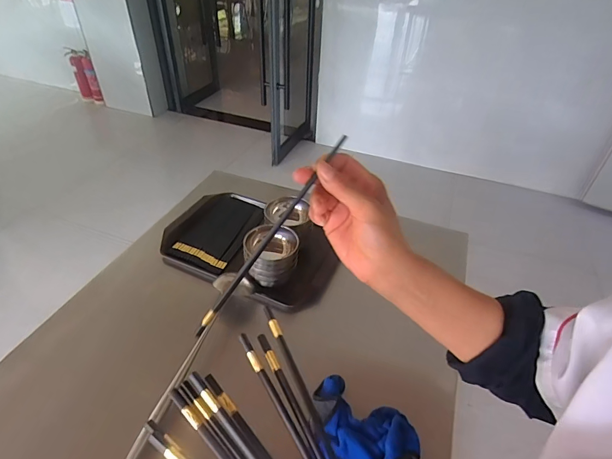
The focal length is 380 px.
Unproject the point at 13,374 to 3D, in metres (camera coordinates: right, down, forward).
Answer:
(-0.541, 0.268, 0.696)

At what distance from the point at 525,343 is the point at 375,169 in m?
2.535

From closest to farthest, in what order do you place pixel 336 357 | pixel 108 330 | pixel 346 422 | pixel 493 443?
1. pixel 346 422
2. pixel 108 330
3. pixel 336 357
4. pixel 493 443

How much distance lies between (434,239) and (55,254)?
200.3 cm

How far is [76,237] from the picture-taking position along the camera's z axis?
216.3 centimetres

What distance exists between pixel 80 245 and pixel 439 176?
2384mm

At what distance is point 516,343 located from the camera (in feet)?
1.201

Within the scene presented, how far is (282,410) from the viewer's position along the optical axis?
0.347 meters

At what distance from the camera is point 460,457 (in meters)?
1.181

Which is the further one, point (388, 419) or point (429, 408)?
point (429, 408)

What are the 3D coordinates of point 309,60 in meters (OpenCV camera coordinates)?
(0.020, -1.144, 2.548)

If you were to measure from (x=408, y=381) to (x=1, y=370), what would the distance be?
872 mm

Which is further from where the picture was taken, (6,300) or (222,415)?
(6,300)

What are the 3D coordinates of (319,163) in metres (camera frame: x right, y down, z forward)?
(0.012, -0.062, 0.351)

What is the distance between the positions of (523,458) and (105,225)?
225.5cm

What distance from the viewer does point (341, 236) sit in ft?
1.257

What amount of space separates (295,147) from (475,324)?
254.6 centimetres

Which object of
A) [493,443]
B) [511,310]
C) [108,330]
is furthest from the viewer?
[493,443]

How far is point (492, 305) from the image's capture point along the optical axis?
0.381m

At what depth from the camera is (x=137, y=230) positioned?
6.993ft

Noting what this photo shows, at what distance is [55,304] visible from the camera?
5.636 feet

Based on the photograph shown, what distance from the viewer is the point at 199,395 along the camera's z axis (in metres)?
0.329

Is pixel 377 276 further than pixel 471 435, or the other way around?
pixel 471 435
